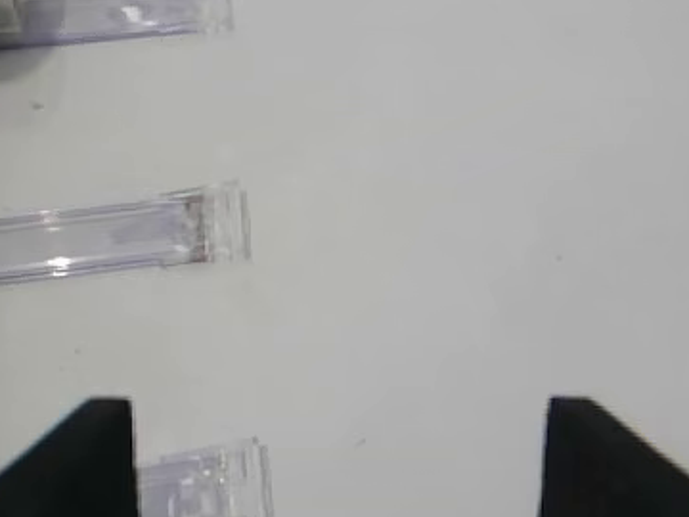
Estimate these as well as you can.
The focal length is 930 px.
Prompt: What distance is there between the surface at x=152, y=395 and the surface at x=259, y=320?
(A) 3.4 inches (B) 10.2 inches (C) 2.0 inches (D) 5.9 inches
Response: (C)

Prompt: Tell which is farther away: the surface at x=414, y=487 or the surface at x=607, y=94.
(A) the surface at x=607, y=94 (B) the surface at x=414, y=487
Response: (A)

Prompt: Give me the range from the camera to the surface at x=152, y=395.
(A) 4.5 inches (B) 13.9 inches (C) 6.6 inches (D) 9.6 inches
Response: (B)

Prompt: Looking at this photo, is the surface at x=617, y=359 farther from the camera than the surface at x=280, y=148?
(A) Yes (B) No
Response: (B)

Prompt: Find the depth of the surface at x=259, y=320.
(A) 7.5 inches (B) 14.6 inches
Response: (B)

